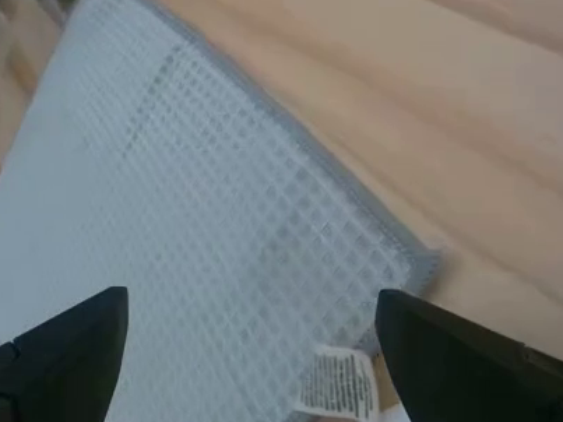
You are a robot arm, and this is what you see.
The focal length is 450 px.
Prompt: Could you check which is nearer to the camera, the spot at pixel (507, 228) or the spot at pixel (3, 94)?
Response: the spot at pixel (507, 228)

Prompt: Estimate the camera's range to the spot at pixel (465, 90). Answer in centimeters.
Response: ~15 centimeters

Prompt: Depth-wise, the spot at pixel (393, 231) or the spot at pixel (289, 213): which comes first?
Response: the spot at pixel (393, 231)

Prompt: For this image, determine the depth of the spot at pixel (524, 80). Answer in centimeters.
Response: ~14 centimeters

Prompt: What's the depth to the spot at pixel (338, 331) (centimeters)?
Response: ~16 centimeters

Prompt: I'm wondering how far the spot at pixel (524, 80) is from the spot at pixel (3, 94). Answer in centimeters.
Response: ~45 centimeters

